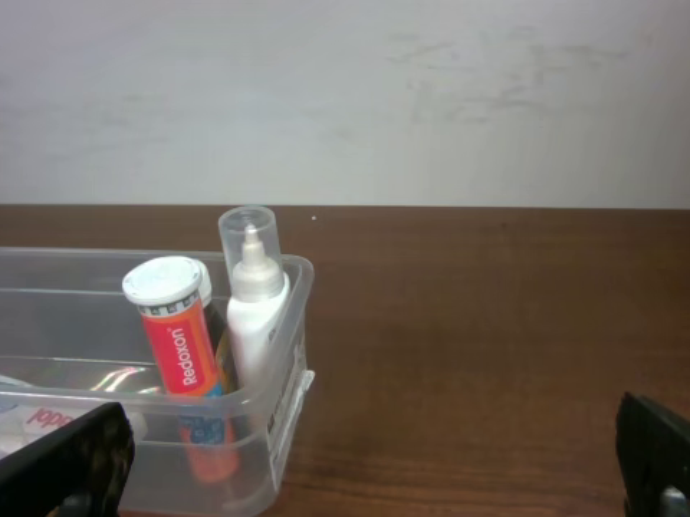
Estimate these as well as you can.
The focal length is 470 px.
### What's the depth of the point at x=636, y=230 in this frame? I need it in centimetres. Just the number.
53.5

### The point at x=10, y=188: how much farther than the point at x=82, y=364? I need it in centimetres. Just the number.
30.9

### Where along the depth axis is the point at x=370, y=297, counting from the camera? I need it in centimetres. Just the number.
44.0

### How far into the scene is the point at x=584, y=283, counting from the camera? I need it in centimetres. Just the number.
44.2

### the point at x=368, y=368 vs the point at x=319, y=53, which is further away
point at x=319, y=53

